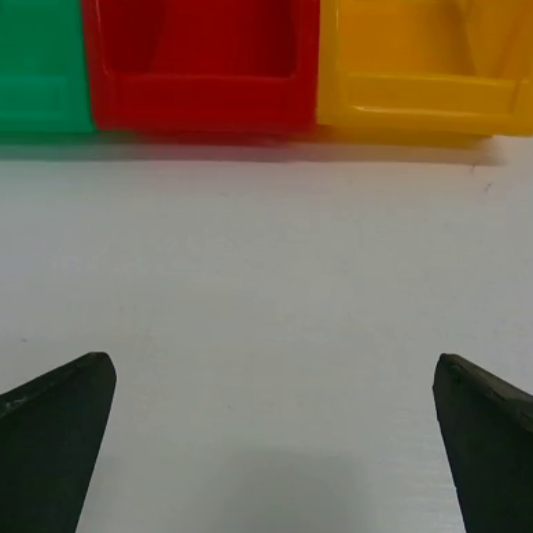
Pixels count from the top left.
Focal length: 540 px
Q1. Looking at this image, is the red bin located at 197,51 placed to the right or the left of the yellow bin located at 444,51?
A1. left

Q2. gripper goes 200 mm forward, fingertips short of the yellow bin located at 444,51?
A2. Yes.

